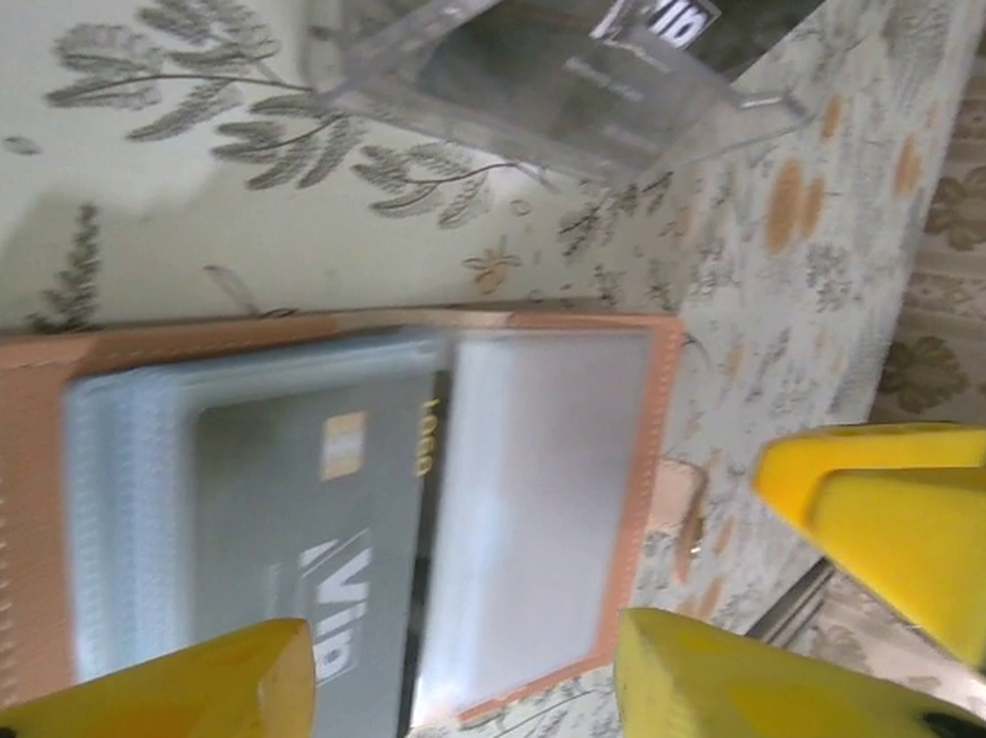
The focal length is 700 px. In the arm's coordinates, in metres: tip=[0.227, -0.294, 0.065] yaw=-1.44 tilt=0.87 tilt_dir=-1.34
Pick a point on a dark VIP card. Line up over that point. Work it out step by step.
Dark VIP card: at (295, 580)
Spot straight below the gripper: (298, 551)
Offset right in the image ≈ -0.002 m
Offset up in the image ≈ -0.006 m
Image right, in the arm's axes = (cos(yaw), sin(yaw)) = (cos(-1.44), sin(-1.44)) = (0.130, -0.991)
Image up, in the arm's axes = (-sin(yaw), cos(yaw)) = (0.991, 0.130)
Move = offset right × image right + offset up × image up = -0.002 × (0.130, -0.991) + (-0.006) × (0.991, 0.130) = (-0.006, 0.001) m
Target = tip + move = (0.227, -0.294) + (-0.006, 0.001) = (0.221, -0.293) m
Distance to move = √((-0.006)² + 0.001²) = 0.006 m
Lined up already (within 0.02 m)? 0.006 < 0.02, so yes
